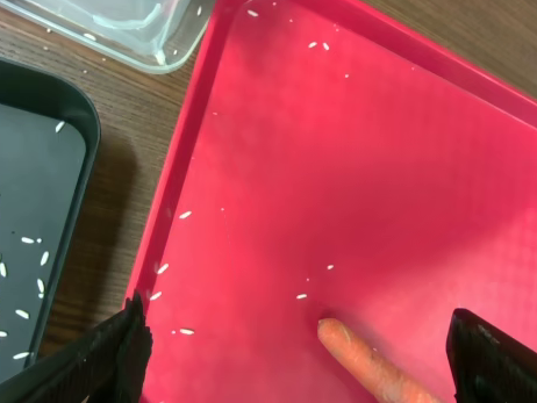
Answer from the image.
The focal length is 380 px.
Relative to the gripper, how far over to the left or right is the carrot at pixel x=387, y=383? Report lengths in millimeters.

right: 57mm

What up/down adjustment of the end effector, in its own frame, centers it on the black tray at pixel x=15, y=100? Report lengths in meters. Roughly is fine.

up: 0.03m

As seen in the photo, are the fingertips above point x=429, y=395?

yes

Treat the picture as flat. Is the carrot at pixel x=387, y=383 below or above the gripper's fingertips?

below

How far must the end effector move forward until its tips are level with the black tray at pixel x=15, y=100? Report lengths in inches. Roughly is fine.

5in

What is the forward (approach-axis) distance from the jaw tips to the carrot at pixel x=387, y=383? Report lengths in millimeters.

92mm

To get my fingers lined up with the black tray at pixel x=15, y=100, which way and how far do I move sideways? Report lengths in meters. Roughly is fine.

left: 0.14m

